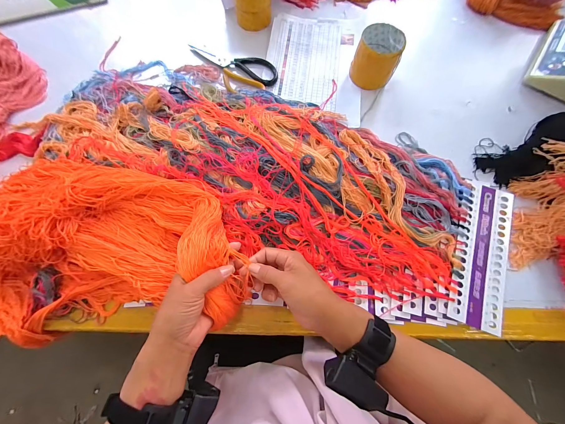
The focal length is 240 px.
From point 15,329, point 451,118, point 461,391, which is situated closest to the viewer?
point 461,391

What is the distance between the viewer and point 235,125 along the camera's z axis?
447 millimetres

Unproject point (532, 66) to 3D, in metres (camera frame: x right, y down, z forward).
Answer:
(0.548, -0.318, 0.530)

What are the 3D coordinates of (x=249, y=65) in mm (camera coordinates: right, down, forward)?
(-72, -316, 524)

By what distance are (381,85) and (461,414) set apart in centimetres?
53.2

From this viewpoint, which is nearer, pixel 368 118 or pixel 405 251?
pixel 405 251

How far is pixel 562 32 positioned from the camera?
548 millimetres

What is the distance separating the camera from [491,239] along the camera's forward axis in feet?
1.338

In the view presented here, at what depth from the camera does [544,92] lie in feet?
1.654

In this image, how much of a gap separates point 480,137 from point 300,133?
36.1 cm

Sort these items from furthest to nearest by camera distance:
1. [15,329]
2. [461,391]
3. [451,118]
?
[451,118], [15,329], [461,391]

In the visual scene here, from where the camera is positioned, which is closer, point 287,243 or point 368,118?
point 287,243

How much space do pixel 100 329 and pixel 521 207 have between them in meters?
0.727

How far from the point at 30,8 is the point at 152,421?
2.924 ft

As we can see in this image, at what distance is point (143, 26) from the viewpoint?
1.879 feet

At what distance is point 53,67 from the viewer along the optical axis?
52.2 cm

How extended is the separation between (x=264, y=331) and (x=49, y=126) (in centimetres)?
52.6

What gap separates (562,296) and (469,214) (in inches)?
6.94

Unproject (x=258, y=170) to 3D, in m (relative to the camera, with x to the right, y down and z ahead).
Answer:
(-0.041, -0.071, 0.408)

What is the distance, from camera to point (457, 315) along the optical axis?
36.6cm

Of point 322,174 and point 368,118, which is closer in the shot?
point 322,174

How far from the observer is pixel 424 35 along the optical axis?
569 mm

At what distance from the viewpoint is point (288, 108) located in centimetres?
45.7
